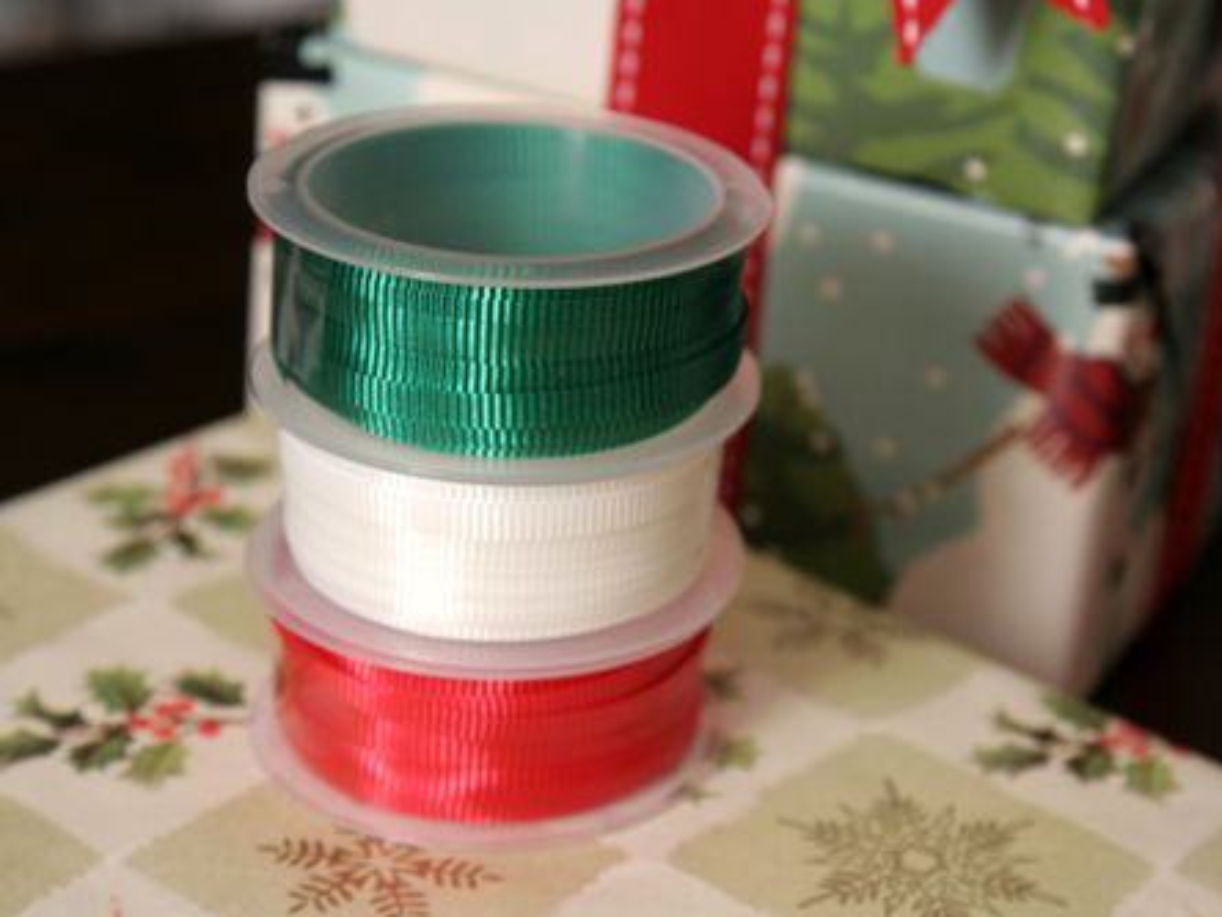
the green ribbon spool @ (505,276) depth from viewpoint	39.7 centimeters
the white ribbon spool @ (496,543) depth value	41.3 centimeters
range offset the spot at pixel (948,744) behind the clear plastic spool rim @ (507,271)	6.6 centimeters
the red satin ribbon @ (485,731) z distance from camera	42.7 centimeters
